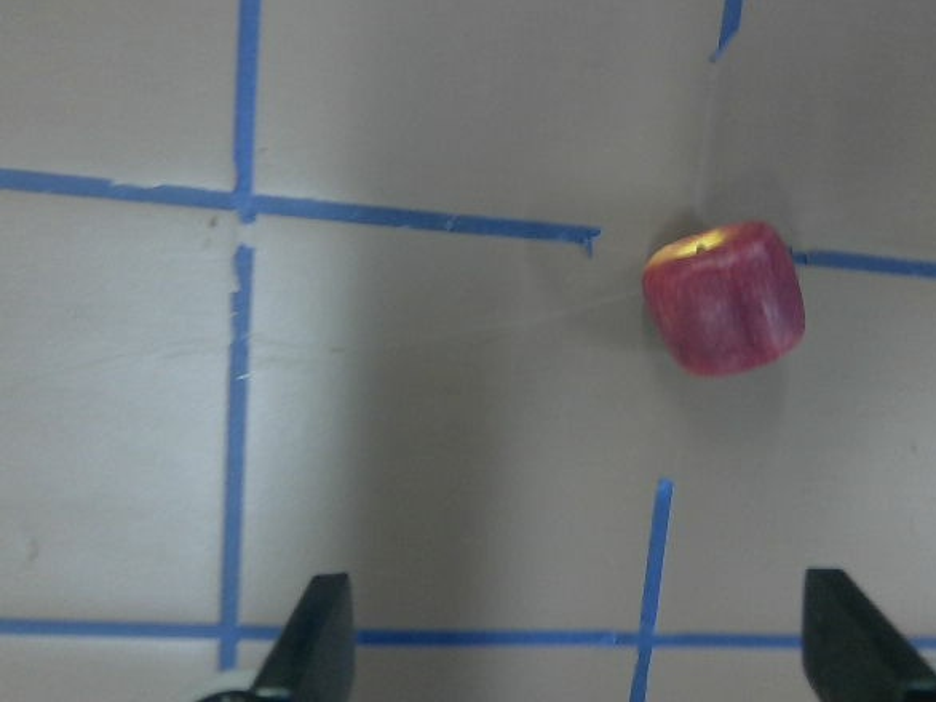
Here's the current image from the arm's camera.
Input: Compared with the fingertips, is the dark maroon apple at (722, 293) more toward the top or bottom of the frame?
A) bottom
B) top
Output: B
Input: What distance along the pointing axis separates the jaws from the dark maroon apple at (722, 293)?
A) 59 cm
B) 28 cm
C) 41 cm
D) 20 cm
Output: D
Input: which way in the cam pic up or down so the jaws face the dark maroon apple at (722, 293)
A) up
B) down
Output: A
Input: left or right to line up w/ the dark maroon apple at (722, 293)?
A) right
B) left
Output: A
